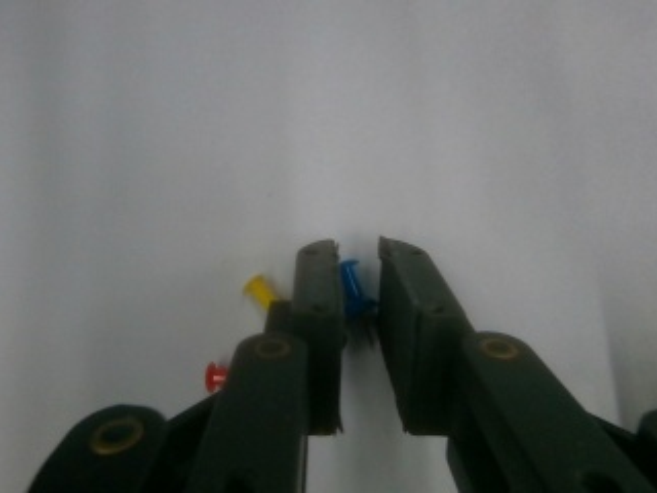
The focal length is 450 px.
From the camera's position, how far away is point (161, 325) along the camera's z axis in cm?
11.2

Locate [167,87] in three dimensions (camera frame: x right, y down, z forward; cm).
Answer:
(-4.4, -4.3, 12.0)

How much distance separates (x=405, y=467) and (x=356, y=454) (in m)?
0.012

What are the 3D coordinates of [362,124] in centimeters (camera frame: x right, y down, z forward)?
(0.9, -3.2, 11.8)

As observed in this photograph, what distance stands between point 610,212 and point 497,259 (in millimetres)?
32

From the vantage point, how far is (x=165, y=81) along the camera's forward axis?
12.1cm

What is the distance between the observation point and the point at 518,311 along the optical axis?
0.112m

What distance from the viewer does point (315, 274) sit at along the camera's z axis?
0.083m

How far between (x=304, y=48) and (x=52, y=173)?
76 mm

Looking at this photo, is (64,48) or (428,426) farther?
(64,48)

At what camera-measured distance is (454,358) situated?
6.8 centimetres

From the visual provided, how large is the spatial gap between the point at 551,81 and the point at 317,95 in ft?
0.206

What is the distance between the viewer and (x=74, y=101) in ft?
0.394

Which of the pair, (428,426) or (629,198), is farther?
(629,198)

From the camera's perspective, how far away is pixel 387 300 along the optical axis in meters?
0.088

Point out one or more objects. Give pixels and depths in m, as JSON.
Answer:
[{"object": "small blue plastic push pin", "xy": [352, 288], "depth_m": 0.100}]

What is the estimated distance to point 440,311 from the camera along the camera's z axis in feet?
0.229
